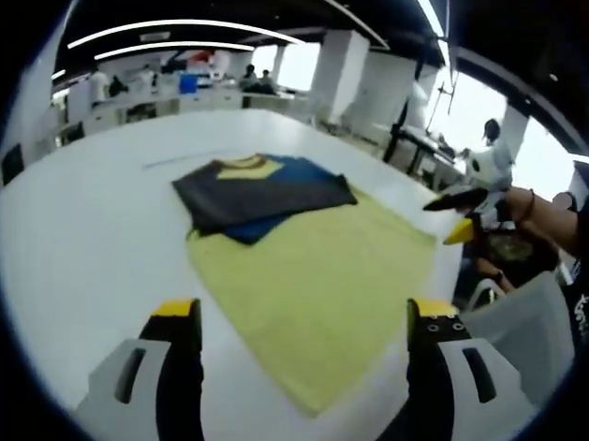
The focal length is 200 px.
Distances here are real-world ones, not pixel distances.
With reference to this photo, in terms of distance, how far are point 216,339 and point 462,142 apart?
13.039ft

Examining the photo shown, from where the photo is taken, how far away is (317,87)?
148.00 inches

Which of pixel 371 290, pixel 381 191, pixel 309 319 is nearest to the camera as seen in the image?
pixel 309 319

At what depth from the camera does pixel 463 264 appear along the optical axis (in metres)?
0.277

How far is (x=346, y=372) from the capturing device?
13.3 cm

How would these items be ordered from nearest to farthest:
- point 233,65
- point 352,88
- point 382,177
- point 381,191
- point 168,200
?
1. point 168,200
2. point 381,191
3. point 382,177
4. point 352,88
5. point 233,65

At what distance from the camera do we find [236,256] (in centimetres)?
22.0

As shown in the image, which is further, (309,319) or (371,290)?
(371,290)

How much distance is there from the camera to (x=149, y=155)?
393mm

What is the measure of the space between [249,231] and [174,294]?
0.123m

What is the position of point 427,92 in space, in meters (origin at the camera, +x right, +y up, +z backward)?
(2.879, 2.817, -2.944)

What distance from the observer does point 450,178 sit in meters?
1.531

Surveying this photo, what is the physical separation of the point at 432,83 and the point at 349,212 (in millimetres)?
4803

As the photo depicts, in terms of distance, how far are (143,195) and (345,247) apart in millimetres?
346

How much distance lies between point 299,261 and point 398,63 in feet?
16.790

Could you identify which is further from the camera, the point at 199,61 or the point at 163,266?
the point at 199,61

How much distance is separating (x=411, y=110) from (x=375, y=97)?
4051 mm

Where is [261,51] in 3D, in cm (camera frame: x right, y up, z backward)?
(-112.5, 540.8, -459.4)

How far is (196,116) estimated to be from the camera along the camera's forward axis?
0.750 metres

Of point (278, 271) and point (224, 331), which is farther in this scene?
point (278, 271)

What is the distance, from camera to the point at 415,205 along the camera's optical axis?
0.432m

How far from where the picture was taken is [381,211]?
370mm

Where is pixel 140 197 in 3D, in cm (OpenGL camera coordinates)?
(-27.0, 4.0, -27.1)
